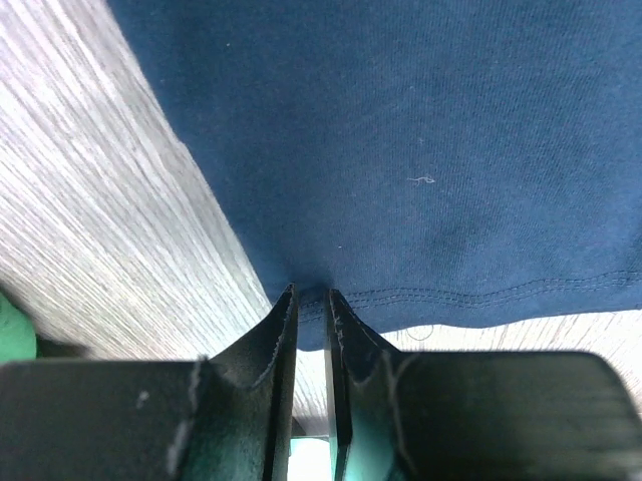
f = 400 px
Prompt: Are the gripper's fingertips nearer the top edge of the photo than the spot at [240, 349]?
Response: yes

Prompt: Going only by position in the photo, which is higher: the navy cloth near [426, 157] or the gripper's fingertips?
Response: the navy cloth near [426, 157]

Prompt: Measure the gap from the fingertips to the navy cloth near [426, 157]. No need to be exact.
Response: 7 cm

